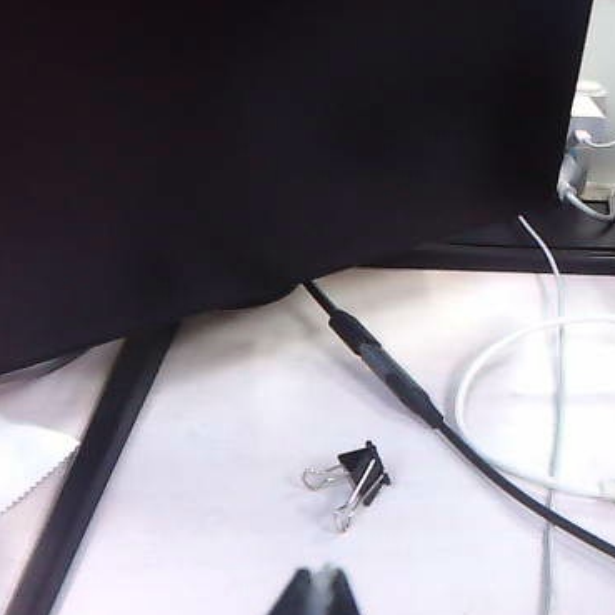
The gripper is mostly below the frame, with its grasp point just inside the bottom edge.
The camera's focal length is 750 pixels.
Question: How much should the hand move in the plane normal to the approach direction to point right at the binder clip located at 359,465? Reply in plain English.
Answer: Move the gripper 0.9 cm to the left and 13.8 cm down.

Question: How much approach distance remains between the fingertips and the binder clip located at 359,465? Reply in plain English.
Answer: Looks like 17.7 cm.

